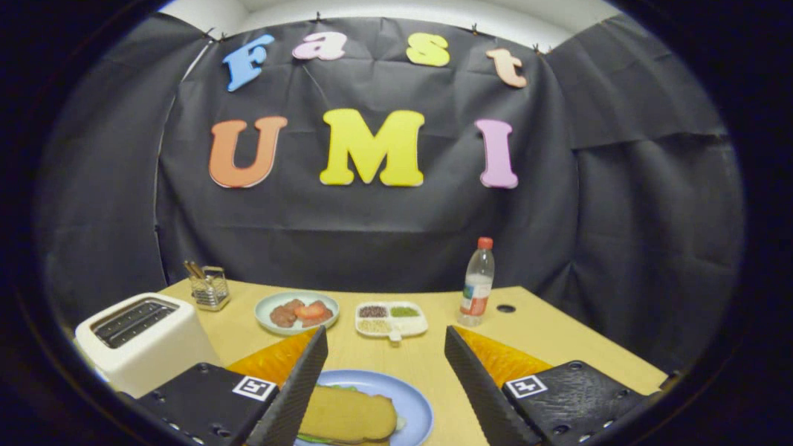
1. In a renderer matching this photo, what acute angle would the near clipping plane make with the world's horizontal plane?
85 degrees.
